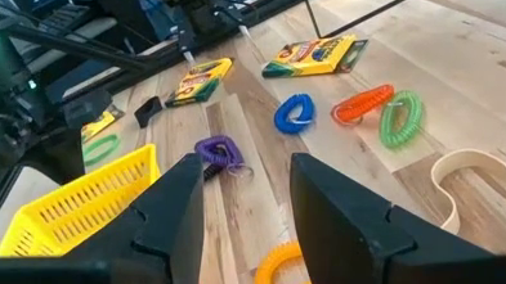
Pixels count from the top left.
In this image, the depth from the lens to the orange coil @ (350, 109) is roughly 383 mm.
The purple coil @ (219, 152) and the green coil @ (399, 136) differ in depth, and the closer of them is the green coil.
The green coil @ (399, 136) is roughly 32 mm across.
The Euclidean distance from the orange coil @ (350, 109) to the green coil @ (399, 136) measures 64 mm.
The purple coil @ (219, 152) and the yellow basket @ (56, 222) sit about 174 mm from each other.
